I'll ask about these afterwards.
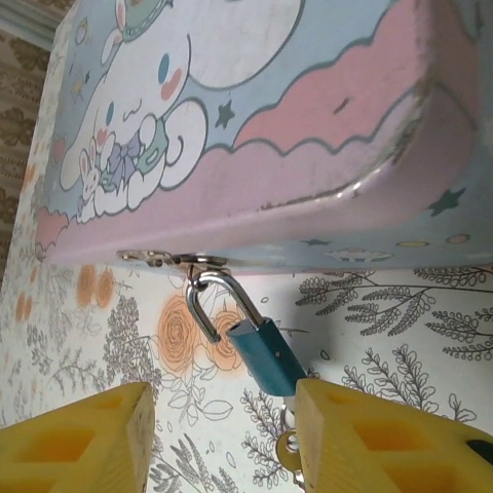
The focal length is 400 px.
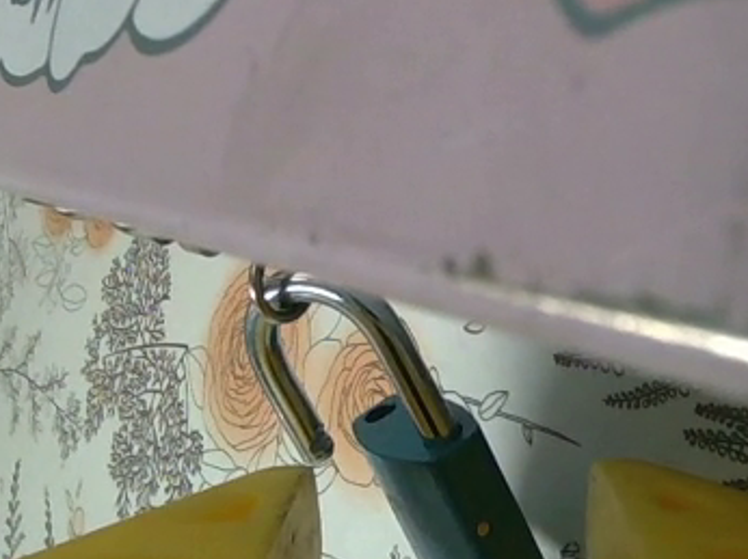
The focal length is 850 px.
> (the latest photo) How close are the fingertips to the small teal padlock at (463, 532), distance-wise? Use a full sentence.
The separation between the fingertips and the small teal padlock at (463, 532) measures 0.003 m.
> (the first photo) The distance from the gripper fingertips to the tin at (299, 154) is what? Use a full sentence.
The gap between the jaw tips and the tin at (299, 154) is about 0.060 m.
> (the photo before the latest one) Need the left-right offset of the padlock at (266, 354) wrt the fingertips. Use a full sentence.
Taken left-right from the claw, the padlock at (266, 354) is located 0.014 m to the right.
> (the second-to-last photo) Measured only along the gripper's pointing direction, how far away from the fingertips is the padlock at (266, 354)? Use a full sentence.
Along the tool axis, the padlock at (266, 354) sits beyond the tool tip by 0.030 m.
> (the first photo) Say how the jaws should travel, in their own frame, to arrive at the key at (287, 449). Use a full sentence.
To touch the key at (287, 449), the robot must shift its gripper 0.023 m to the right, 0.053 m down and 0.028 m forward.
